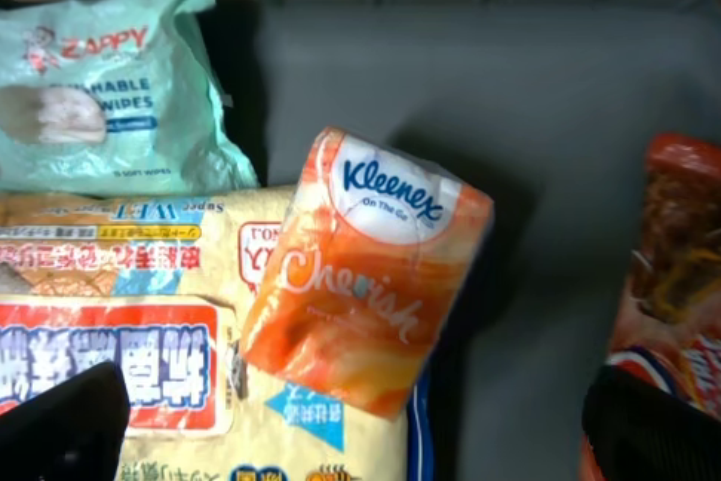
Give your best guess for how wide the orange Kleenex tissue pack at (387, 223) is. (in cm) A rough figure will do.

5 cm

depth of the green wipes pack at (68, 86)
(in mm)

161 mm

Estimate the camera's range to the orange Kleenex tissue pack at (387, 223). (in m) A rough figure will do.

0.13 m

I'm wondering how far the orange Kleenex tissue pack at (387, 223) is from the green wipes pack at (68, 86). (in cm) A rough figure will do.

12 cm

